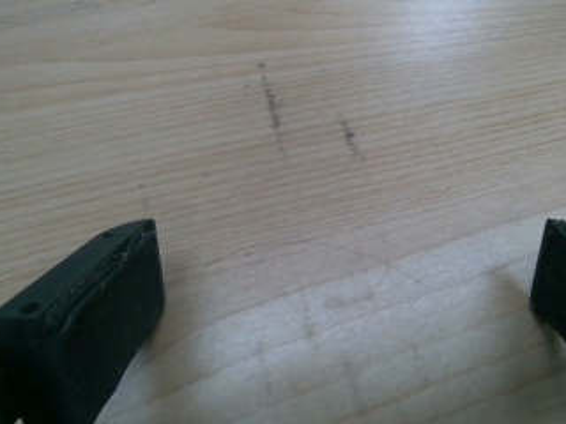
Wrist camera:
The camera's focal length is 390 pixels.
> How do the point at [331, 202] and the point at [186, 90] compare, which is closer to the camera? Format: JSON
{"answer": "point at [331, 202]"}
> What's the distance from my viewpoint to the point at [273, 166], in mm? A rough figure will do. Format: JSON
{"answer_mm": 116}
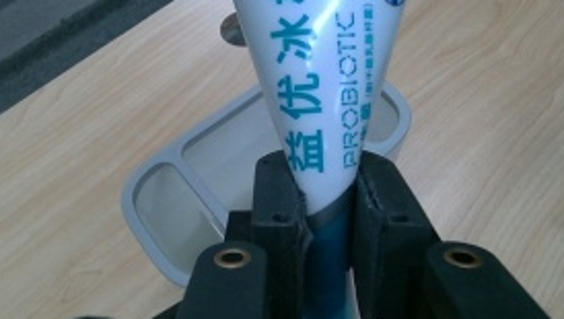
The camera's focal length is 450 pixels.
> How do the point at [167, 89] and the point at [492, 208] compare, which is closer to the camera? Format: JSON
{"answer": "point at [492, 208]"}
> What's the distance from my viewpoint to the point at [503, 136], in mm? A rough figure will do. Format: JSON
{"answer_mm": 355}
